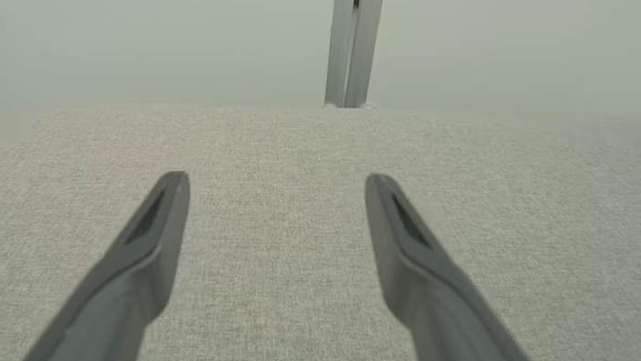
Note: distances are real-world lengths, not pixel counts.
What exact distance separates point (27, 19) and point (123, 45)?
0.159 m

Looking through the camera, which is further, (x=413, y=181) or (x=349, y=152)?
(x=349, y=152)

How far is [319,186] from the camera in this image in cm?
34.0

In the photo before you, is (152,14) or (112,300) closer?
(112,300)

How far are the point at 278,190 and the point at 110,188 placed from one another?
0.127 meters

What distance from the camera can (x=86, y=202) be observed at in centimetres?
30.3

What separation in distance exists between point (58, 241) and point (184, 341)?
11.8cm

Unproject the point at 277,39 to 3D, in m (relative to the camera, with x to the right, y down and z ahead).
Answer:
(-0.073, -0.239, 0.740)

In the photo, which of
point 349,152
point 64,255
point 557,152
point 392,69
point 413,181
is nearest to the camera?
point 64,255

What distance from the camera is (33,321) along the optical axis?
0.220 metres

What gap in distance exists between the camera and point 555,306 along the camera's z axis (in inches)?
10.57

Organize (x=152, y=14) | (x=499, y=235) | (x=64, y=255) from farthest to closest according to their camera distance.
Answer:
(x=152, y=14) > (x=499, y=235) > (x=64, y=255)

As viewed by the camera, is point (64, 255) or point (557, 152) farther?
point (557, 152)

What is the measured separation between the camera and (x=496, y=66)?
0.821m

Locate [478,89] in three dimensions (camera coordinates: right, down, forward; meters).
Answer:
(0.284, -0.167, 0.841)

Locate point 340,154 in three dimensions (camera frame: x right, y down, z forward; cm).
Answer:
(1.6, -2.3, 38.6)

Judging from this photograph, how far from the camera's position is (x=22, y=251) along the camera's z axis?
0.848 feet

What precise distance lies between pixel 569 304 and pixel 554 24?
0.668 m

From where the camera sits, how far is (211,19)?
704mm

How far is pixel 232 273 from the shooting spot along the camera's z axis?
26.1 centimetres

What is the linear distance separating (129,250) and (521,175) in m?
0.364

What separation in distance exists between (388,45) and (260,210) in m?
0.549

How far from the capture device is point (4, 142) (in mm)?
373
